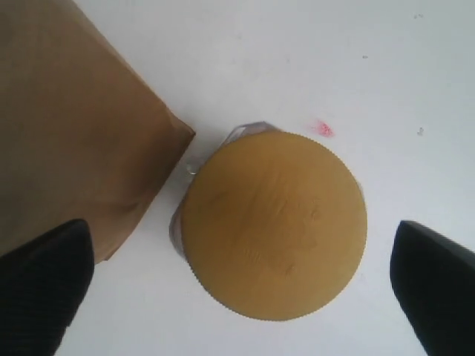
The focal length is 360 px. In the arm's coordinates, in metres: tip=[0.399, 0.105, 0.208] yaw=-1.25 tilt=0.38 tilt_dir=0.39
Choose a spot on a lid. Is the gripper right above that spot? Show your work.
Lid: at (274, 223)
Where the gripper would land: (240, 234)
Gap right in the picture ≈ 0.018 m
Gap up in the picture ≈ 0.006 m
Picture right, in the arm's axes = (cos(yaw), sin(yaw)) = (cos(-1.25), sin(-1.25)) = (0.315, -0.949)
Picture up, in the arm's axes = (-sin(yaw), cos(yaw)) = (0.949, 0.315)
Move = gap right * picture right + gap up * picture up = 0.018 * (0.315, -0.949) + 0.006 * (0.949, 0.315) = (0.011, -0.015) m
Target = tip + move = (0.399, 0.105) + (0.011, -0.015) = (0.410, 0.090) m
Length of the move = sqrt(0.011^2 + (-0.015)^2) = 0.019 m
Lined up (within 0.02 m)? 0.019 < 0.02, so yes
